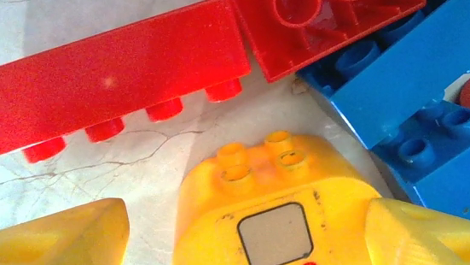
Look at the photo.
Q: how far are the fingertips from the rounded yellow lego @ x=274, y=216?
8 millimeters
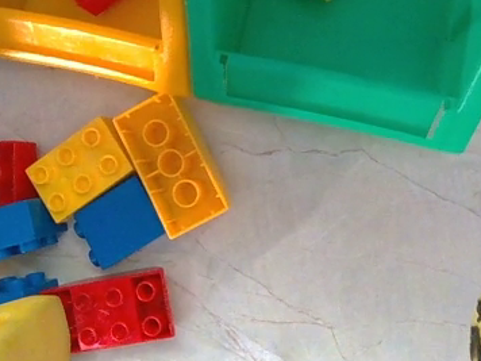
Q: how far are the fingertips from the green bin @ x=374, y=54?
187 millimeters
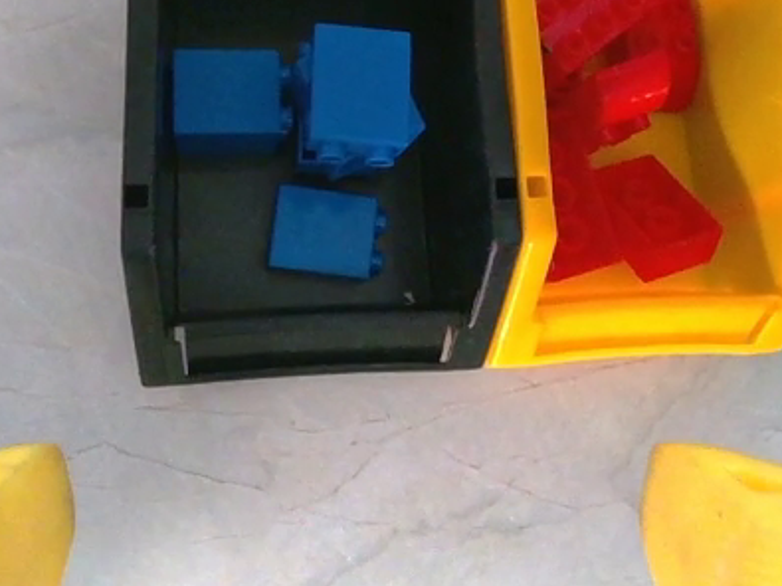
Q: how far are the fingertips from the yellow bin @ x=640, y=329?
217 millimeters
